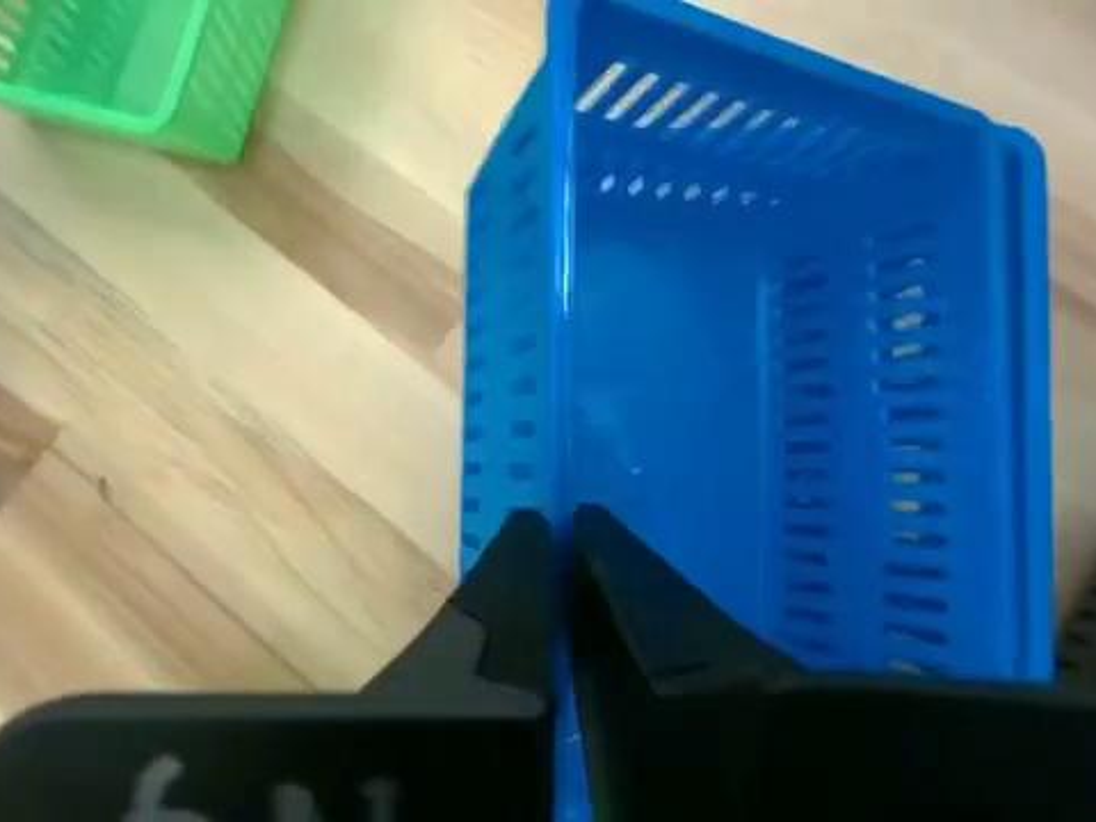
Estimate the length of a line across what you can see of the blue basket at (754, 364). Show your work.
Physical span ~ 11.6 cm
Opposite edges: (466, 330), (1046, 345)
Apparent span = sqrt((1046 - 466)**2 + (345 - 330)**2) = 580 px
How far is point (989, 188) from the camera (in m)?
0.149
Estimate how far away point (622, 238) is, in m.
0.182
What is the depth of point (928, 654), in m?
0.155
